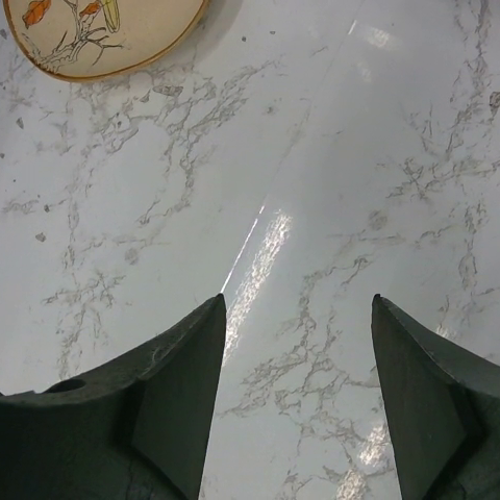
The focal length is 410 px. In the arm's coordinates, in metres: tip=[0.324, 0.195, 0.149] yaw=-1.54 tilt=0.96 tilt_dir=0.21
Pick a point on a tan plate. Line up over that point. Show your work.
Tan plate: pixel (79, 41)
Spot straight below the gripper: (348, 294)
Gap right in the picture ≈ -0.212 m
Gap up in the picture ≈ 0.203 m
Picture right, in the arm's axes = (cos(yaw), sin(yaw)) = (cos(-1.54), sin(-1.54)) = (0.031, -1.000)
Picture up, in the arm's axes = (-sin(yaw), cos(yaw)) = (1.000, 0.031)
Move = gap right × picture right + gap up × picture up = -0.212 × (0.031, -1.000) + 0.203 × (1.000, 0.031) = (0.196, 0.218) m
New position = tip + move = (0.324, 0.195) + (0.196, 0.218) = (0.520, 0.413) m
Distance to move = √(0.196² + 0.218²) = 0.293 m
Lined up to begin with (within 0.02 m)? 0.293 ≥ 0.02, so no
